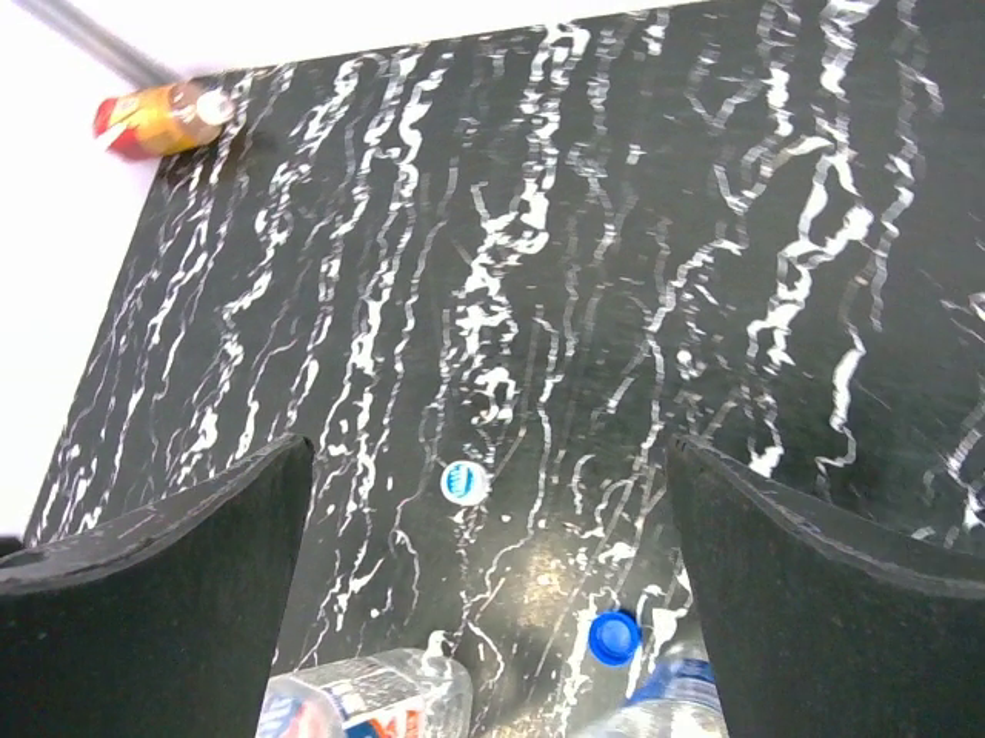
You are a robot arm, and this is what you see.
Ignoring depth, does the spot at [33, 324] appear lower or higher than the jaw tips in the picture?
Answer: Higher.
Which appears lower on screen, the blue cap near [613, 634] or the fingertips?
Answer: The blue cap near [613, 634].
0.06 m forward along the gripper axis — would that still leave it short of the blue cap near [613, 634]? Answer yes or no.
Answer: No.
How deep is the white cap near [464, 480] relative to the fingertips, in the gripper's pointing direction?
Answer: About 0.13 m.
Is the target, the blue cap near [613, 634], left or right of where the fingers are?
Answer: Right.
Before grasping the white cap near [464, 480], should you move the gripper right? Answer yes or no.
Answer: No.
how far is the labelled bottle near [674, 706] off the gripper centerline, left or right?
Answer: Right 0.07 m.
